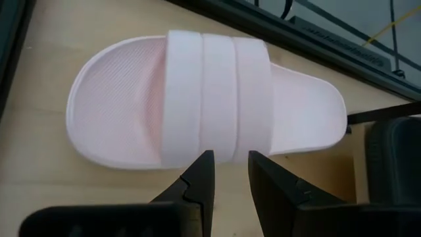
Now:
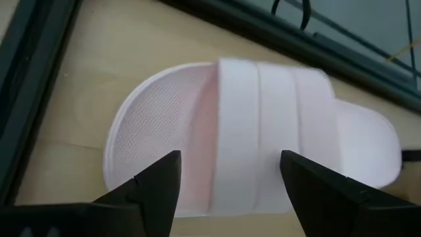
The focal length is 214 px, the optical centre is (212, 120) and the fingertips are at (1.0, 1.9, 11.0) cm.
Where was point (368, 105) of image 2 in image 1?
[322, 77]
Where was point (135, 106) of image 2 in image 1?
[90, 75]
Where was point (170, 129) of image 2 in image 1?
[127, 95]
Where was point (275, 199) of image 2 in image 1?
[217, 153]
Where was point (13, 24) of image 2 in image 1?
out of view
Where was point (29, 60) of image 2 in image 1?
out of view
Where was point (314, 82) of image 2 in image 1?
[253, 50]
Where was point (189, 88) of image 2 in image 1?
[144, 59]
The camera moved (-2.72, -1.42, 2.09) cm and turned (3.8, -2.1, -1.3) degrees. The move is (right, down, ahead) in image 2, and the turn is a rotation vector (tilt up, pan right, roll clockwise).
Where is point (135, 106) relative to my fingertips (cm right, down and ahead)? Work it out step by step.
Match in image 1: (90, 75)
Lens distortion: small
Corrected for the turn = (90, 75) rotated by (-3.8, 2.1, 1.3) degrees = (102, 88)
Shift in x = 102 − 135 = -33 px
Pixels from centre = 102 − 212 = -110 px
Depth = (focal length × move right − pixels from centre × move ahead) / shift = (214 × (-2.72) − (-110) × 2.09) / (-33) = (-582.08 − (-229.9)) / (-33) = -352.18 / (-33) = 10.7 cm
Right of the camera = (x − centre x) × depth / focal length = (135 − 212) × 10.7 / 214 = -3.9 cm
Down from the camera = (y − centre y) × depth / focal length = (106 − 120) × 10.7 / 214 = -0.7 cm
Offset = (right, down, depth) − fingertips = (-3.9, -0.7, 10.7) − (1.0, 1.9, 11.0) = (-4.9, -2.6, -0.3) cm
Is that point where the fingertips would close? no
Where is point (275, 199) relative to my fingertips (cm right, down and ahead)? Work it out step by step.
Match in image 1: (217, 153)
Lens distortion: small
Corrected for the turn = (217, 153) rotated by (-3.8, 2.1, 1.3) degrees = (224, 168)
Shift in x = 224 − 275 = -51 px
Pixels from centre = 224 − 212 = 12 px
Depth = (focal length × move right − pixels from centre × move ahead) / shift = (214 × (-2.72) − 12 × 2.09) / (-51) = (-582.08 − 25.08) / (-51) = -607.16 / (-51) = 11.9 cm
Right of the camera = (x − centre x) × depth / focal length = (275 − 212) × 11.9 / 214 = 3.5 cm
Down from the camera = (y − centre y) × depth / focal length = (199 − 120) × 11.9 / 214 = 4.4 cm
Offset = (right, down, depth) − fingertips = (3.5, 4.4, 11.9) − (1.0, 1.9, 11.0) = (2.5, 2.5, 0.9) cm
Is that point where the fingertips would close? no
